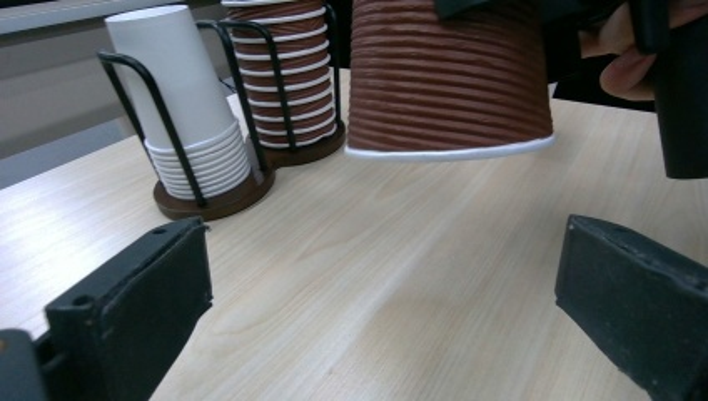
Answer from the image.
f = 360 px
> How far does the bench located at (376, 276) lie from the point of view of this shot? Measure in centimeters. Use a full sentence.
Seen from the camera, the bench located at (376, 276) lies at a depth of 23 cm.
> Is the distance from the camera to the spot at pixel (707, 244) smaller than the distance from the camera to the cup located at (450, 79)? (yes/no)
No
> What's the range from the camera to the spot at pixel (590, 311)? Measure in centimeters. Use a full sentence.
From where the picture was taken, the spot at pixel (590, 311) is about 8 cm away.
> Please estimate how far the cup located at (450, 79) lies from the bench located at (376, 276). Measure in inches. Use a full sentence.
Measured point to point, the cup located at (450, 79) and the bench located at (376, 276) are 6 in apart.
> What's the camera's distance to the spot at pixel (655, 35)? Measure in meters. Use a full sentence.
The depth of the spot at pixel (655, 35) is 0.11 m.
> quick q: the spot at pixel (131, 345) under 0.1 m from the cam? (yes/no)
Yes
